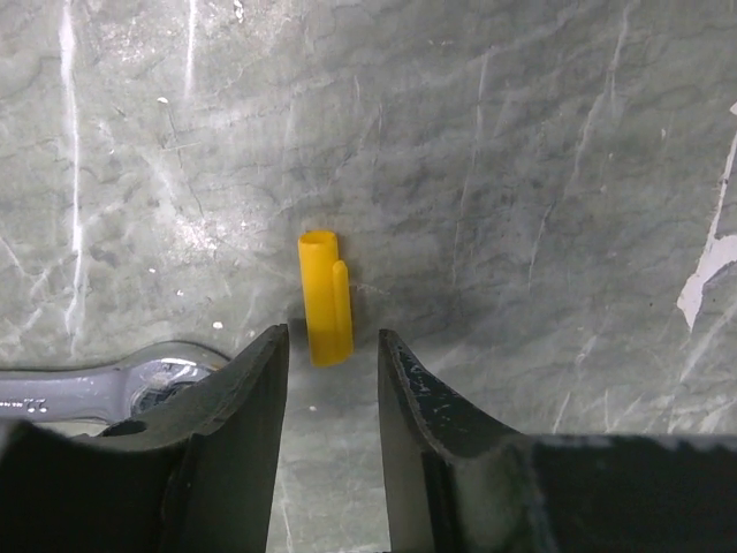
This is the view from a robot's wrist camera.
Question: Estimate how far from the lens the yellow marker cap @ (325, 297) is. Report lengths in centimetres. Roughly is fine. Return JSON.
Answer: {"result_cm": 14}

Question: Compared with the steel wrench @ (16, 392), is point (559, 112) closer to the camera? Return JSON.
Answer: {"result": true}

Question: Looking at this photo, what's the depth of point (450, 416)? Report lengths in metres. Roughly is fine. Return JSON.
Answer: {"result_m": 0.08}

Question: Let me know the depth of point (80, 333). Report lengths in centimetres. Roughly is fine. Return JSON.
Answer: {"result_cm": 16}

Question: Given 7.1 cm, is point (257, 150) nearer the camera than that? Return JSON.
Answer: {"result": false}

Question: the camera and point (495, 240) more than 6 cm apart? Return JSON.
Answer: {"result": true}

